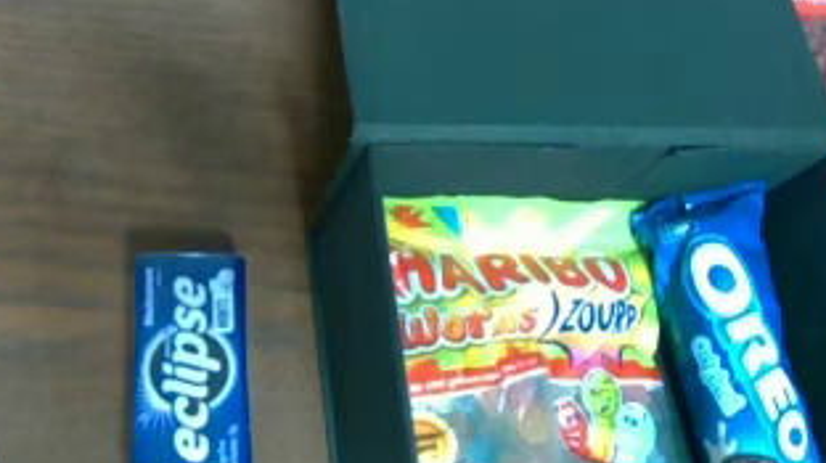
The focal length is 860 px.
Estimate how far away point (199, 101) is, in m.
0.352
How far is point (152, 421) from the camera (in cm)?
27.7
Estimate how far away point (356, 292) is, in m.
0.289
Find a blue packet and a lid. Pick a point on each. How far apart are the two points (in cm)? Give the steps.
Blue packet: pixel (697, 228), depth: about 34.8 cm
Lid: pixel (562, 1), depth: about 32.1 cm
Difference across the image: about 10.5 cm
Depth difference = 34.8 - 32.1 = 2.7 cm
Distance = sqrt(difference across the image^2 + depth difference^2) = sqrt(10.5^2 + 2.7^2) = 10.8 cm
